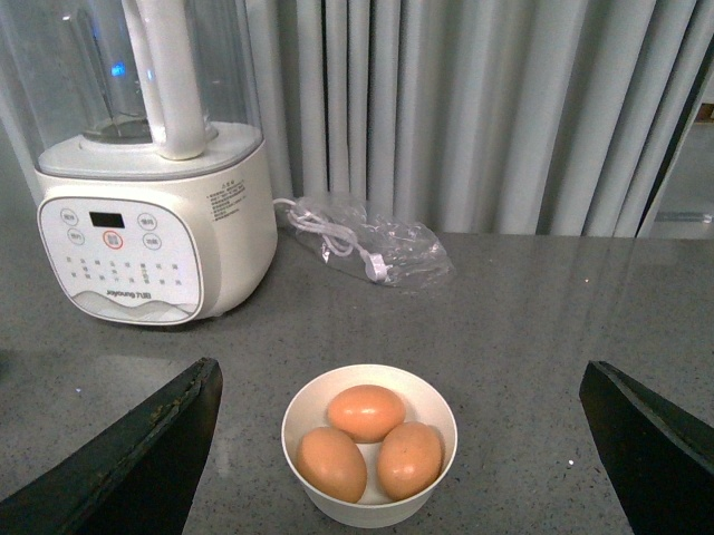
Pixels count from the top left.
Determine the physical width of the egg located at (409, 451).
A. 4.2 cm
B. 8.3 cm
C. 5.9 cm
A
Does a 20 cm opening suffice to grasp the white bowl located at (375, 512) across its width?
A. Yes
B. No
A
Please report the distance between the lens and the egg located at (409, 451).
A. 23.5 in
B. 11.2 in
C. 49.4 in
B
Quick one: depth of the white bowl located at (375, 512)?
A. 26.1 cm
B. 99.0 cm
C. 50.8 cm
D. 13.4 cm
A
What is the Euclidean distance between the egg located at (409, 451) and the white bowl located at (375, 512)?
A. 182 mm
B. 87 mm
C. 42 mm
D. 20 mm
C
